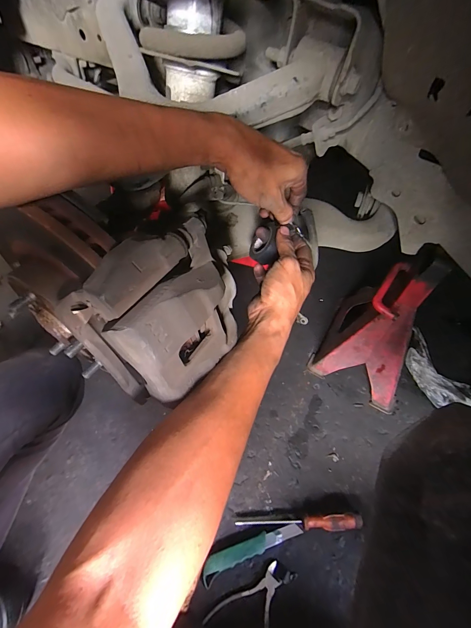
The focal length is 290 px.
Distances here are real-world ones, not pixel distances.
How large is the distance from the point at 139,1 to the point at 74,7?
0.187m

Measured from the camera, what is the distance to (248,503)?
56.8 cm

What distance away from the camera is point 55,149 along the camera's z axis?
7.93 inches

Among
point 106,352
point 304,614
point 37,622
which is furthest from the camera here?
point 304,614

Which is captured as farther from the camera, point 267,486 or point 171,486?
point 267,486

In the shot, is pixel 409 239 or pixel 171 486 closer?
pixel 171 486

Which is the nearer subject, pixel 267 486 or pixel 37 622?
pixel 37 622

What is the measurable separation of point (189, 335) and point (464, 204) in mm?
374

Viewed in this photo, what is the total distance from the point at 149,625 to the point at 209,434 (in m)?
0.112

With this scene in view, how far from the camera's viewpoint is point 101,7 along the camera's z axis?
0.351 m

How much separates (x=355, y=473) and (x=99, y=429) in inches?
21.70

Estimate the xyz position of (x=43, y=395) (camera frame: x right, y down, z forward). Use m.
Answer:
(-0.292, 0.124, 0.446)

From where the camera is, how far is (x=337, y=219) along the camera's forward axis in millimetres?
494

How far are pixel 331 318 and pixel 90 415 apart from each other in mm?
659

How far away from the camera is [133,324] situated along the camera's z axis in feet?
0.744

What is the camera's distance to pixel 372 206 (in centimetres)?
51.8

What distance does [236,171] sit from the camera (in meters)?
0.294

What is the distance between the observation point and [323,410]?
26.46 inches

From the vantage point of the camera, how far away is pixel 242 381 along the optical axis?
0.920 ft

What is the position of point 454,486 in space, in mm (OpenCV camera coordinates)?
(161, 126, 215)

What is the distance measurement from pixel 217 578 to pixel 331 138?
722 mm

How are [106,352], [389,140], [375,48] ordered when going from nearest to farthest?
[106,352] < [375,48] < [389,140]

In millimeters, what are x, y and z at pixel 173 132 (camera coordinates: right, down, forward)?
(-51, -149, 241)
